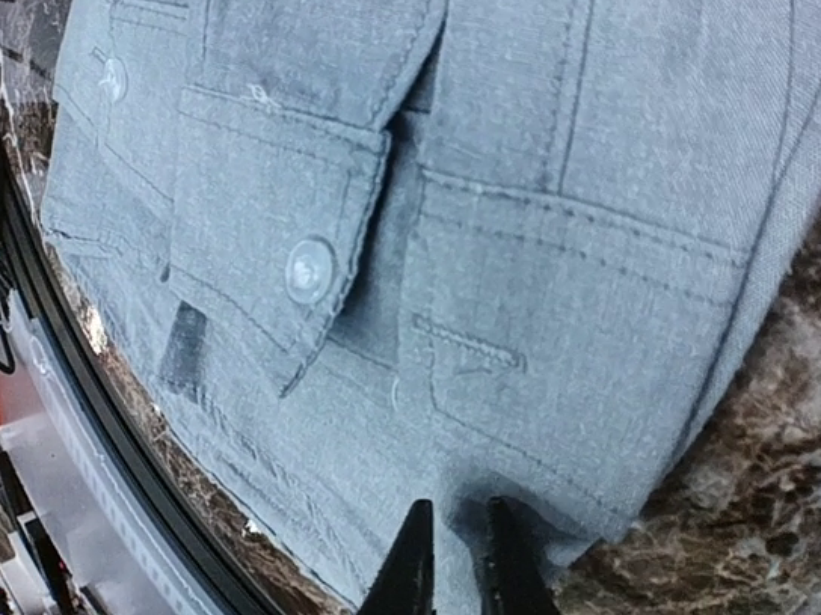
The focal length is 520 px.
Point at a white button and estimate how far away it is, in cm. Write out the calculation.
Pixel: (311, 264)
Edge pixels: (310, 238), (310, 303)
Span in pixels = 303 - 238 = 65 px
Real span ~ 1.2 cm
Distance = focal length * real span / span in pixels = 520 * 1.2 / 65 = 9.6 cm
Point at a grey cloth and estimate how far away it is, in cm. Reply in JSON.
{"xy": [542, 128], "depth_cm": 6.9}
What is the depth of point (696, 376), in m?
0.061
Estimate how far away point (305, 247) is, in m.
0.092
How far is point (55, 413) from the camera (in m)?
0.249
